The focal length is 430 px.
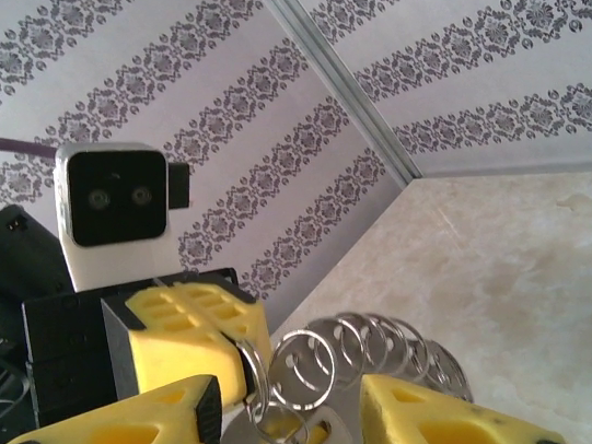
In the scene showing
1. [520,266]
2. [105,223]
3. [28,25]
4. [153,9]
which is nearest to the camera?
[105,223]

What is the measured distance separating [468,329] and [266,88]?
1.795 feet

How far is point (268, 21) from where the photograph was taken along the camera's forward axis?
31.32 inches

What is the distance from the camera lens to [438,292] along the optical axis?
573 millimetres

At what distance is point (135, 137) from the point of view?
718 millimetres

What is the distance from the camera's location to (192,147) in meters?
0.757

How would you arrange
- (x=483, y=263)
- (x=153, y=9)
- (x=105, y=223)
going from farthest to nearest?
(x=153, y=9)
(x=483, y=263)
(x=105, y=223)

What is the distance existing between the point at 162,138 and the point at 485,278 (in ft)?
1.798

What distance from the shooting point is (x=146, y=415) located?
0.071 m

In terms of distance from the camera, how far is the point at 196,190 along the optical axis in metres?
0.765

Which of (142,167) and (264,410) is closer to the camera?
(264,410)

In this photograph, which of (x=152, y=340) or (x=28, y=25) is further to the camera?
(x=28, y=25)

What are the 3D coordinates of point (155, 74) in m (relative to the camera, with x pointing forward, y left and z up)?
(0.725, 0.237, 0.248)

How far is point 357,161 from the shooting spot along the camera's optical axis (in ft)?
2.921

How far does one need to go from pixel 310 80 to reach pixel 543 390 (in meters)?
0.651

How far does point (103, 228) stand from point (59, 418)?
79mm

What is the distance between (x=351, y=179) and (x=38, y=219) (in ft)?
1.875

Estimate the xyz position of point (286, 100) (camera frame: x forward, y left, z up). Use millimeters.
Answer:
(820, 19, 231)

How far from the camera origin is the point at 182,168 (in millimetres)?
206

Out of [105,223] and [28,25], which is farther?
[28,25]

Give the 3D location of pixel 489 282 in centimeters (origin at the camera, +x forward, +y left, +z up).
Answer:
(52.4, -23.5, -7.4)

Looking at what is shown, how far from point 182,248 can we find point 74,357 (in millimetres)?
600

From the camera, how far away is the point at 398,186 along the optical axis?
3.056 ft
